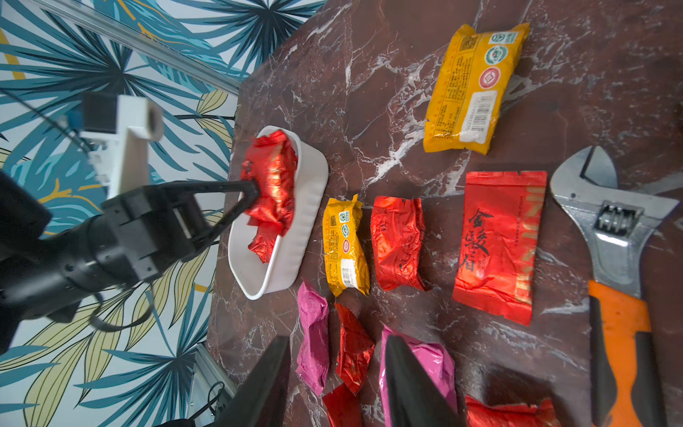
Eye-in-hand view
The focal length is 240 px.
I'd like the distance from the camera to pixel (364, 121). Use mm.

Approx. 330mm

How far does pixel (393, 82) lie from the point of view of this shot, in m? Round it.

Approx. 0.30m

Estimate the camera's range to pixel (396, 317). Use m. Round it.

Approx. 0.26m

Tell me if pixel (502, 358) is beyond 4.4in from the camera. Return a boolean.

True

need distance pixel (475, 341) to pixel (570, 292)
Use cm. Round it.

Approx. 8cm

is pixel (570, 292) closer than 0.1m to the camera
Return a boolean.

False

